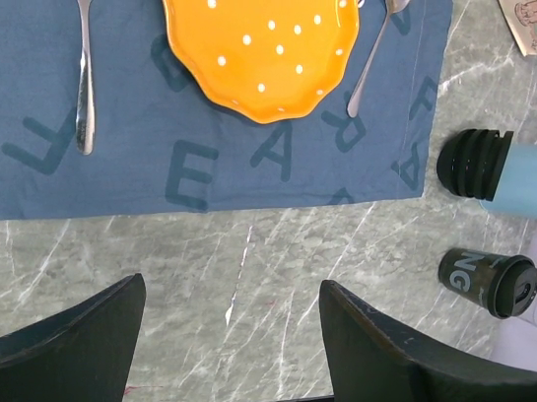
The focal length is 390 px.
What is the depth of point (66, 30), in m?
0.274
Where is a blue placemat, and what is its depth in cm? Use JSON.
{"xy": [173, 153], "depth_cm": 33.6}
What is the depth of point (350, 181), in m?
0.443
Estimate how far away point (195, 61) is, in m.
0.315
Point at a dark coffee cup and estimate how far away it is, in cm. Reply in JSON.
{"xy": [502, 283], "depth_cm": 49.1}
